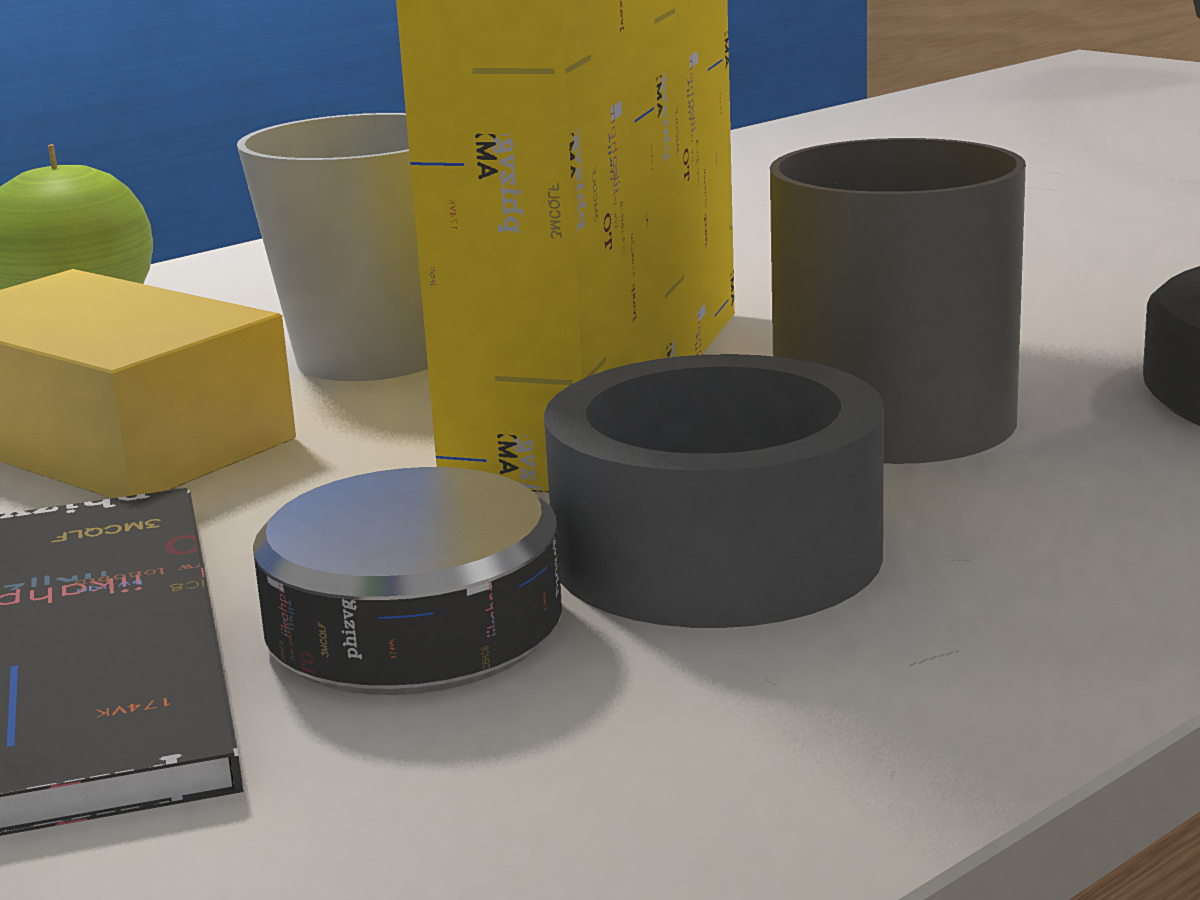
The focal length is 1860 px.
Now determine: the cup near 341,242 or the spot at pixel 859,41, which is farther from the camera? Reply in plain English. Measured from the camera, the farther of the cup near 341,242 and the spot at pixel 859,41 is the spot at pixel 859,41.
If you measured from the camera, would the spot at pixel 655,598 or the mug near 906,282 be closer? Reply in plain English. Comparing the spot at pixel 655,598 with the mug near 906,282, the nearer to the camera is the spot at pixel 655,598.
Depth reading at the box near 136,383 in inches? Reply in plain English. The box near 136,383 sits 24.5 inches from the camera.
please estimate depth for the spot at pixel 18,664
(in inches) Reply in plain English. Seen from the camera, the spot at pixel 18,664 lies at a depth of 19.7 inches.
